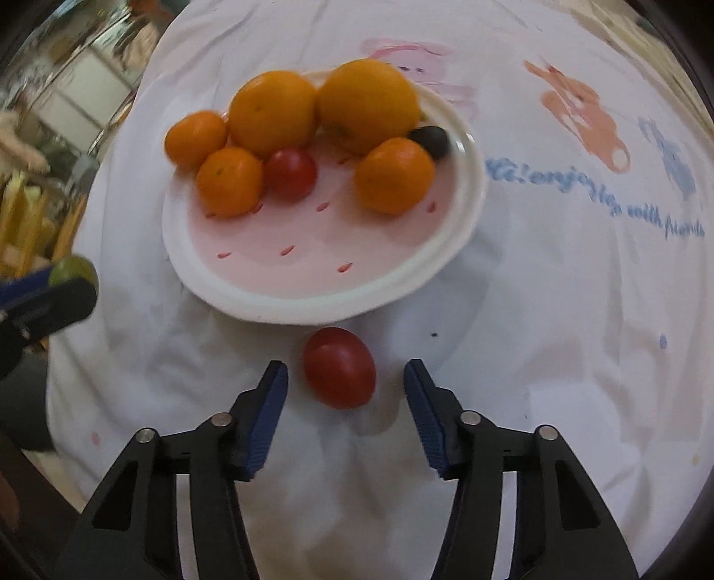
real distance the larger red tomato near (339,368) to the plate near (277,304) (cm):
4.1
the spot at pixel (387,527) to the spot at pixel (329,400) dist (cm):
7.5
Distance (the spot at pixel (223,459), the spot at pixel (546,139)) (cm):
24.3
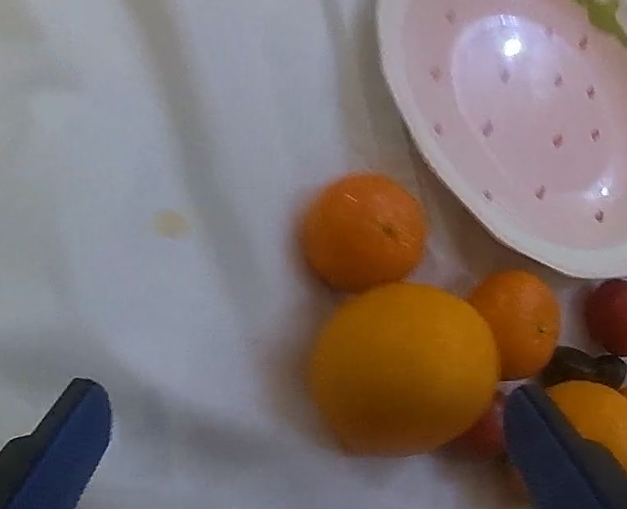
real distance the round orange fruits near (405,368) to the spot at pixel (380,386) (cm):
0.9
the spot at pixel (390,53) to the empty pink strawberty-patterned ceramic plate near (401,50) dist (cm):
1.0
Distance (the spot at pixel (23,261), the spot at pixel (539,95)) (cm):
25.1
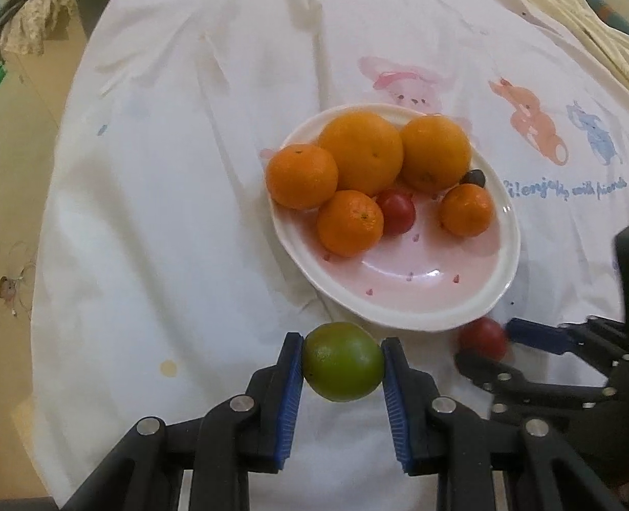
real distance the pink plate near (452,316) to the white cloth near (176,224) (cm):
18.8
the dark berry near (475,177) to the small green fruit near (342,368) dist (cm):
20.3
Distance (the small red tomato near (397,213), the spot at pixel (217,150)) (cm):
14.1
